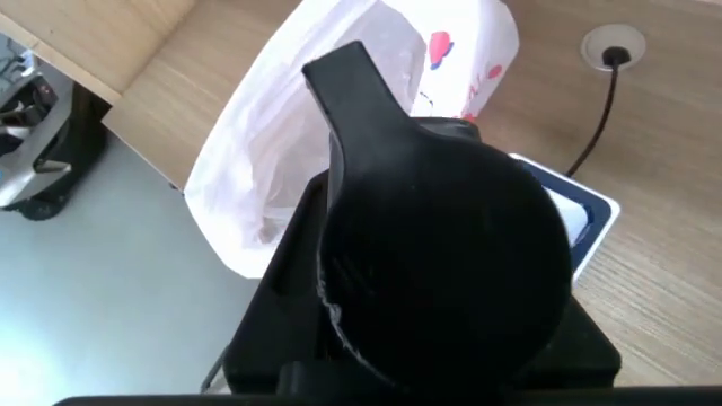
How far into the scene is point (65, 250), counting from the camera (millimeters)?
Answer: 1487
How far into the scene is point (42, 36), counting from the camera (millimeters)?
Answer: 494
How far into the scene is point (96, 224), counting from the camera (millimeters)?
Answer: 1496
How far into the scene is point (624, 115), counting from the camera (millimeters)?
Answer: 361
